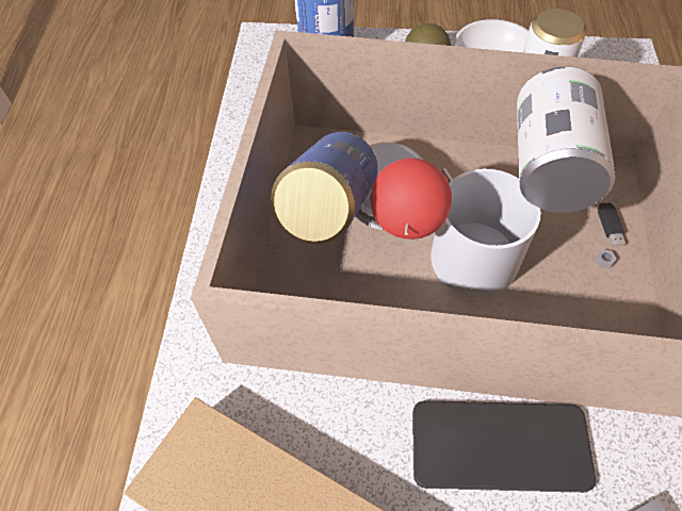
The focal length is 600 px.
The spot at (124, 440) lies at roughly 121.5 centimetres from the camera.
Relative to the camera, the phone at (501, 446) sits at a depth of 47.6 centimetres.
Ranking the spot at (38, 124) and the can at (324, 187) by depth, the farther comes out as the spot at (38, 124).
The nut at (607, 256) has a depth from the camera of 57.1 centimetres.
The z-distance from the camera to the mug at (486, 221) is 59.0 centimetres.
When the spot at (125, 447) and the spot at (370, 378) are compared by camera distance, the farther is the spot at (125, 447).
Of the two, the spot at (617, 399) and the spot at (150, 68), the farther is the spot at (150, 68).
